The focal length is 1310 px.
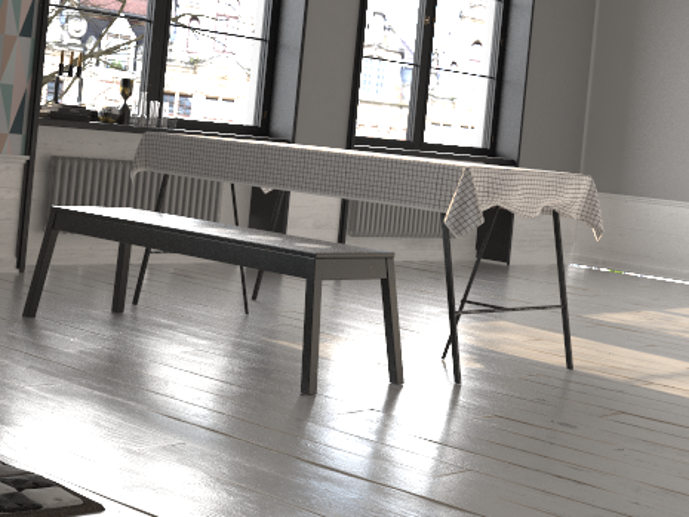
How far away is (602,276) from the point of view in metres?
9.56

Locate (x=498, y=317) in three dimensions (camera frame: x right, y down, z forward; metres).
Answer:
(0.79, 0.30, 6.68)

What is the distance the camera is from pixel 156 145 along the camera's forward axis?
5878 millimetres

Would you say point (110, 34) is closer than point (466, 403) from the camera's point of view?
No

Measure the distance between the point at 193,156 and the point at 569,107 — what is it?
16.9 feet

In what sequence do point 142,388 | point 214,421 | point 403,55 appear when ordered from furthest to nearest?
point 403,55, point 142,388, point 214,421

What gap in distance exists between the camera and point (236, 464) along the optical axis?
3398 mm

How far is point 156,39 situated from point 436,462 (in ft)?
15.0

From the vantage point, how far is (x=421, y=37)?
9.15 metres

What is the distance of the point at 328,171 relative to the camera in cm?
514

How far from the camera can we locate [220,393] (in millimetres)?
4263

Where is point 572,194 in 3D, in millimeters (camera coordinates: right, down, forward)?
(903, -251, 5134)

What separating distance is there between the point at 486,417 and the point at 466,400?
0.24 metres

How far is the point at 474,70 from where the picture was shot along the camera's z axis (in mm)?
57488

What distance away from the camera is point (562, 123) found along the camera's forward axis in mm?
10140

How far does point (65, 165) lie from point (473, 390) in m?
3.38

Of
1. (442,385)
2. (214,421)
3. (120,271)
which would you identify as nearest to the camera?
(214,421)

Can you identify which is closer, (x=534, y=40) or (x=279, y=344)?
(x=279, y=344)

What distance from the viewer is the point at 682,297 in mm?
8561

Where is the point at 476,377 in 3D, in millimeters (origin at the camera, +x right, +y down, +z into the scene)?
(495, 441, 4921)

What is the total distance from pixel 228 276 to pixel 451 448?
3.90 metres

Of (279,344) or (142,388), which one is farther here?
(279,344)

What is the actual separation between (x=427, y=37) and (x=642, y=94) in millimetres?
1936
